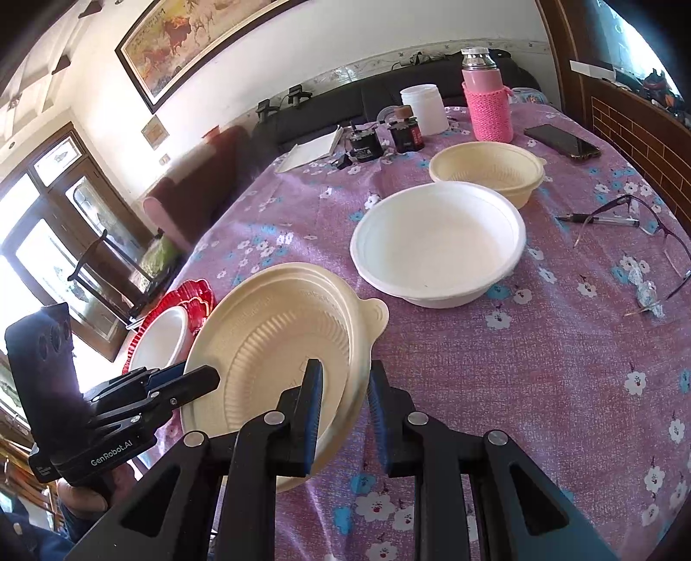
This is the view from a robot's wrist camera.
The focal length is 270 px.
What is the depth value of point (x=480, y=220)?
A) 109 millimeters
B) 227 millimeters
B
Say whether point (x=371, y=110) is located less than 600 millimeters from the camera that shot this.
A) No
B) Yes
A
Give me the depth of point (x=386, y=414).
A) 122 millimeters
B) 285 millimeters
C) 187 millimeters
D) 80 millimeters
D
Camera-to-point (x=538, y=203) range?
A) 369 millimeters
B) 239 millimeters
B
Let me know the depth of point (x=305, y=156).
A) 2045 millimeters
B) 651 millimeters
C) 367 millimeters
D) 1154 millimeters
B
